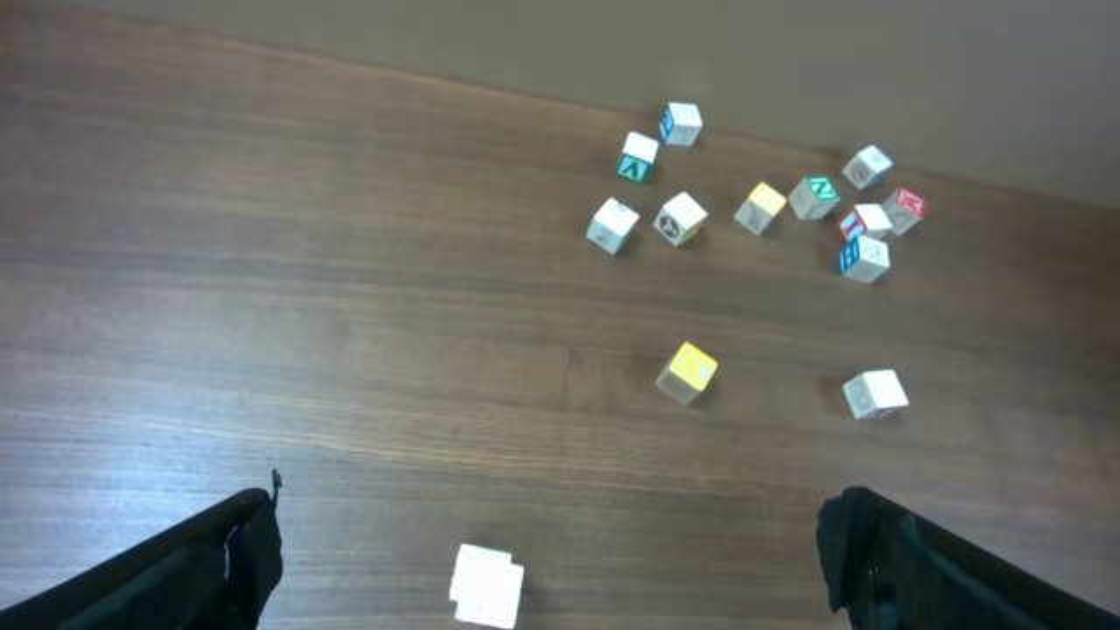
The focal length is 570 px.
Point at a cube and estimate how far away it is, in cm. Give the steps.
Position in the image: (872, 391)
Edges: (864, 372), (884, 415)
Size in pixels = √((884 − 864)² + (415 − 372)²) = 47 px
Actual size ≈ 3.6 cm
Depth = focal length × actual size / size in pixels = 570 × 3.6 / 47 = 43.7 cm
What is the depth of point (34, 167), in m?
0.42
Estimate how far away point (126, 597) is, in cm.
6.4
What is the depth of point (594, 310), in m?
0.46
